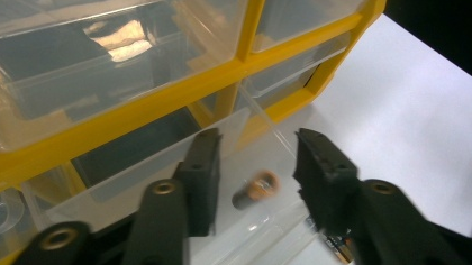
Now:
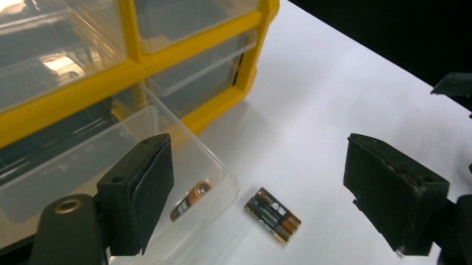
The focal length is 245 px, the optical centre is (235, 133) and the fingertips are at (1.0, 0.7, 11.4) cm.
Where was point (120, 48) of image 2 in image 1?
[230, 46]
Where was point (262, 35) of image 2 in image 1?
[355, 39]
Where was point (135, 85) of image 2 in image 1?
[231, 86]
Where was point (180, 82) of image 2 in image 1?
[272, 84]
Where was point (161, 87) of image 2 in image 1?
[256, 88]
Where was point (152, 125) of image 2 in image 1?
[239, 125]
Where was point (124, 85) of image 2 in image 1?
[223, 85]
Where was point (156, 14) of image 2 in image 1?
[274, 12]
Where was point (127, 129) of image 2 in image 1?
[220, 129]
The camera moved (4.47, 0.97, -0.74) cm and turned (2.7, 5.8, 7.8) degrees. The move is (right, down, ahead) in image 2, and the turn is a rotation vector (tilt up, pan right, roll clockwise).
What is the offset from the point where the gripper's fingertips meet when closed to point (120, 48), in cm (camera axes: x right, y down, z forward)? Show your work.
Same point in image 1: (230, 46)
Lens distortion: small
Without the rotation = (230, 46) rotated by (-2.7, -5.8, -7.8) degrees = (194, 61)
Disparity in x = 194 − 120 = 74 px
Pixels from centre = 194 − 235 = -41 px
Depth = (focal length × move right − pixels from centre × move ahead) / disparity = (245 × 4.47 − (-41) × (-0.74)) / 74 = (1095.15 − 30.34) / 74 = 1064.81 / 74 = 14.4 cm
Right of the camera = (x − centre x) × depth / focal length = (120 − 235) × 14.4 / 245 = -6.8 cm
Down from the camera = (y − centre y) × depth / focal length = (48 − 133) × 14.4 / 245 = -5.0 cm
From the fingertips = (right, down, depth) − fingertips = (-6.8, -5.0, 14.4) − (1.0, 0.7, 11.4) = (-7.8, -5.7, 3.0) cm
Between the fingers? no
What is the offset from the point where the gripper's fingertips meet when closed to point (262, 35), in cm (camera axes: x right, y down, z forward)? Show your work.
Same point in image 1: (355, 39)
Lens distortion: small
Without the rotation = (355, 39) rotated by (-2.7, -5.8, -7.8) degrees = (312, 43)
Disparity in x = 312 − 262 = 50 px
Pixels from centre = 312 − 235 = 77 px
Depth = (focal length × move right − pixels from centre × move ahead) / disparity = (245 × 4.47 − 77 × (-0.74)) / 50 = (1095.15 − (-56.98)) / 50 = 1152.13 / 50 = 23.0 cm
Right of the camera = (x − centre x) × depth / focal length = (262 − 235) × 23.0 / 245 = 2.5 cm
Down from the camera = (y − centre y) × depth / focal length = (35 − 133) × 23.0 / 245 = -9.2 cm
From the fingertips = (right, down, depth) − fingertips = (2.5, -9.2, 23.0) − (1.0, 0.7, 11.4) = (1.5, -9.9, 11.6) cm
Between the fingers? no
